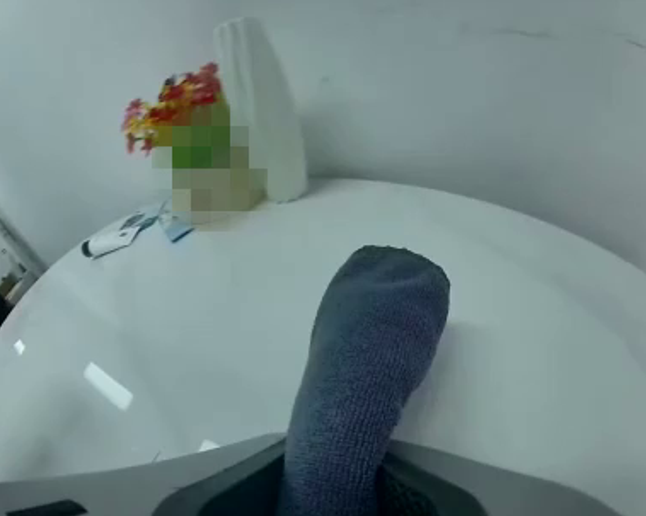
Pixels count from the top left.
<question>At which pixel can you see the cloth, and how far away, in m? If it isn't there, say 'n/a'.</question>
<answer>(357,411), 0.07 metres</answer>
